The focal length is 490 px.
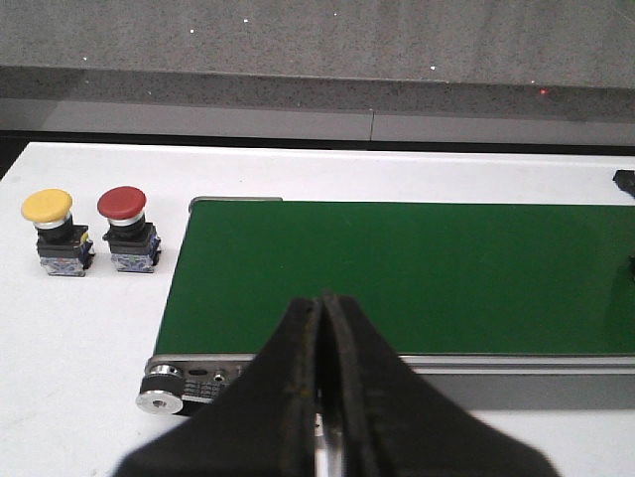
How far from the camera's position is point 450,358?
1.039 feet

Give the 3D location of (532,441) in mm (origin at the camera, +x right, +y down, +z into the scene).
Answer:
(149, 156, 341)

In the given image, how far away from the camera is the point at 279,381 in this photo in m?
0.08

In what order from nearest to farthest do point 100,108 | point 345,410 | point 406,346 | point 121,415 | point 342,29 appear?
point 345,410 → point 406,346 → point 121,415 → point 100,108 → point 342,29

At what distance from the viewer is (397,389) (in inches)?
2.97

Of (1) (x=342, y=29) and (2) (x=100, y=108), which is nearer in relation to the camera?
(2) (x=100, y=108)

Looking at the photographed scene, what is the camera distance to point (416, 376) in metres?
0.08

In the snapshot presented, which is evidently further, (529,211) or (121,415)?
(529,211)

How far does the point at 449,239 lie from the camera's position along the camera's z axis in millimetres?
396

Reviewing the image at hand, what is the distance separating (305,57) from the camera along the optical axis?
1.874ft

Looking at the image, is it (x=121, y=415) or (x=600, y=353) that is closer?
(x=600, y=353)

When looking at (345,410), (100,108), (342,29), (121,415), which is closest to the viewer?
(345,410)

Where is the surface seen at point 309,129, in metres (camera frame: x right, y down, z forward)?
(-0.011, -0.105, 0.591)

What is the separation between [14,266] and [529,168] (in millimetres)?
558

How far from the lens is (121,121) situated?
0.58 meters

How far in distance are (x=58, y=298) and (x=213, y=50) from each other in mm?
323

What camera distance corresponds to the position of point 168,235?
0.48 metres

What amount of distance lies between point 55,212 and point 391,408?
39.3 centimetres

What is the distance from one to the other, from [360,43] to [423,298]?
0.38 meters

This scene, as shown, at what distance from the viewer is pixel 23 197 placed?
515mm

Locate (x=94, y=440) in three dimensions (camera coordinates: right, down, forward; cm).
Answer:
(-15.1, 15.1, 33.2)

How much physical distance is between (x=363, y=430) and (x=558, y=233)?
39.2cm

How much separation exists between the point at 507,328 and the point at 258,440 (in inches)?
12.11
